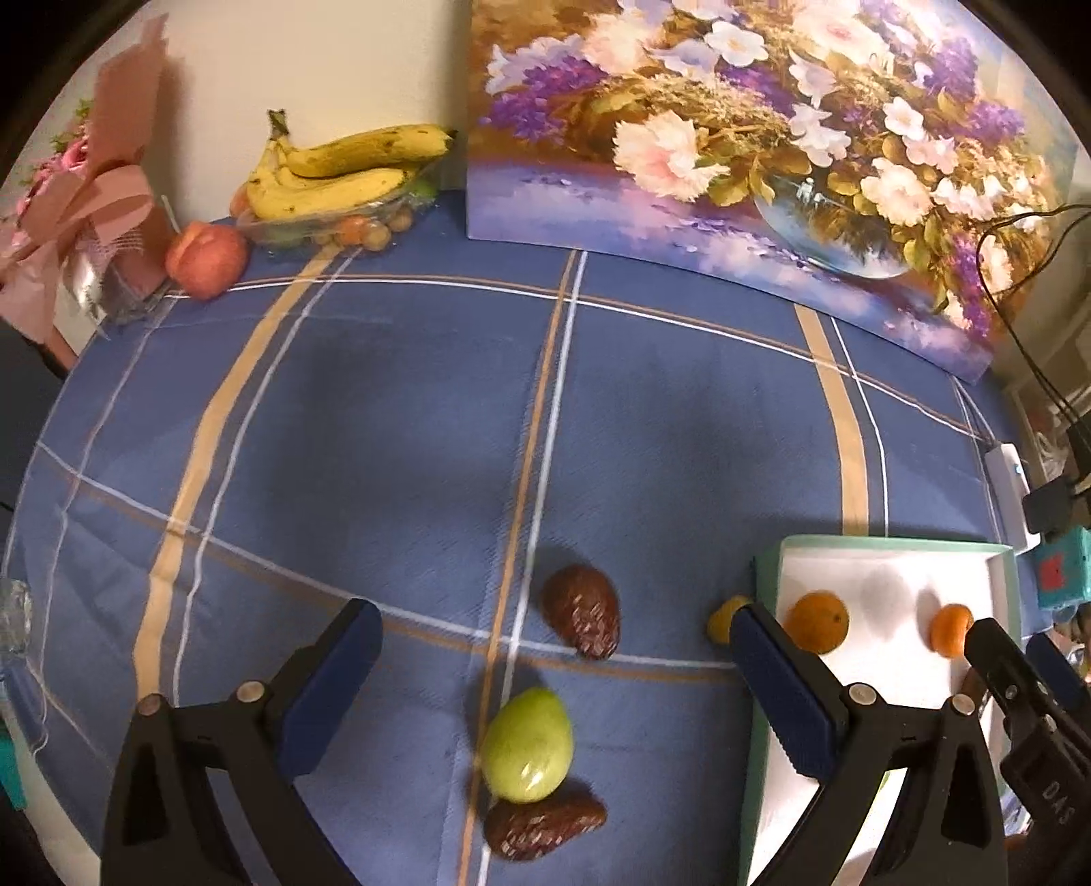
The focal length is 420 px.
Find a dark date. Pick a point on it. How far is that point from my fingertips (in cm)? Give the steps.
Where the fingertips would meet: at (550, 588), depth ~ 13.1 cm
Dark date: at (584, 619), depth ~ 17.2 cm
Forward = object depth - fingertip depth = 17.2 - 13.1 = 4.1 cm
Right of the fingertips ~ 1.4 cm
Down from the fingertips ~ 2.5 cm
Total distance = sqrt(forward**2 + right**2 + down**2) = sqrt(4.1**2 + 1.4**2 + 2.5**2) = 5.0 cm
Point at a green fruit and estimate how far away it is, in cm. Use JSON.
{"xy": [527, 745], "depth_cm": 14.2}
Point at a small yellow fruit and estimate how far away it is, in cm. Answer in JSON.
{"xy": [721, 617], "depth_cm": 18.3}
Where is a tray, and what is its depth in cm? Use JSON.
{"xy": [768, 570], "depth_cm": 18.9}
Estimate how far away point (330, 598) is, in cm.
18.8
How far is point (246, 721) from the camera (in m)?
0.05
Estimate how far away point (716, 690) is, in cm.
18.1
